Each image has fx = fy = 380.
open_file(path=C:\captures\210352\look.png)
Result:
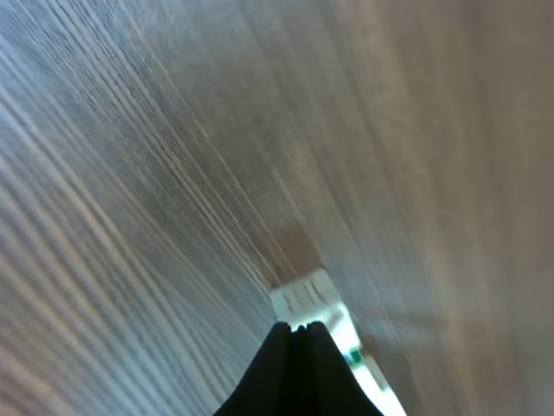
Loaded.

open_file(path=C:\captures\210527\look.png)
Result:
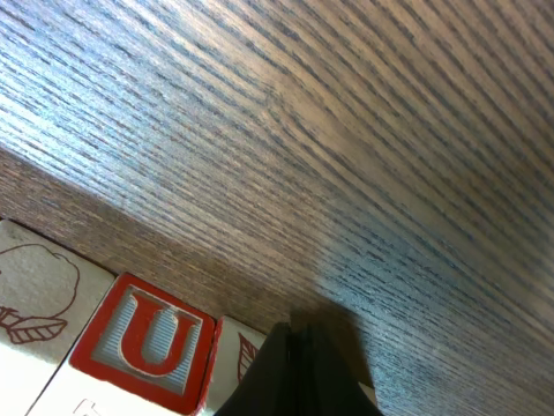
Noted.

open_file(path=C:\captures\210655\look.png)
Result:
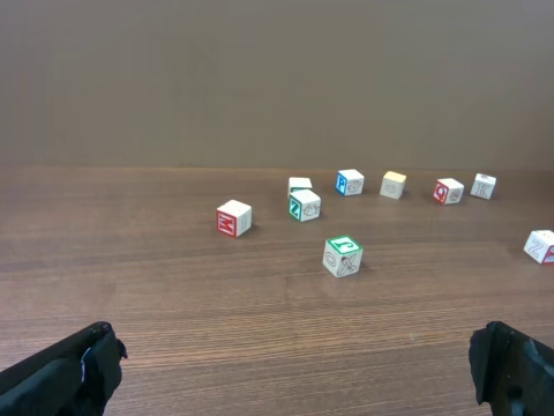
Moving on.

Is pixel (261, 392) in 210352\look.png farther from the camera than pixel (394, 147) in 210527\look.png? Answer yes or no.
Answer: No
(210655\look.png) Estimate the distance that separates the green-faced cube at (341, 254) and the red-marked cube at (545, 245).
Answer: 10.3 inches
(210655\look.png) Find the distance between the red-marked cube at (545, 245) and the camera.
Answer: 16.8 inches
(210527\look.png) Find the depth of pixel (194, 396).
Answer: 3.4 inches
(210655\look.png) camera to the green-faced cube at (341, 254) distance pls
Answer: 15.0 inches
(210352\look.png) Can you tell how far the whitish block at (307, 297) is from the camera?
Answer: 6.9 inches
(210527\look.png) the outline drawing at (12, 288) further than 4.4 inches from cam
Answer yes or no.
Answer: No
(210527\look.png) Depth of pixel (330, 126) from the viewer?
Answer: 3.2 inches
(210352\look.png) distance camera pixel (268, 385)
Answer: 2.5 inches
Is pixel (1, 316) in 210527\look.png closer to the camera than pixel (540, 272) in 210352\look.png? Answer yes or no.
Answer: Yes
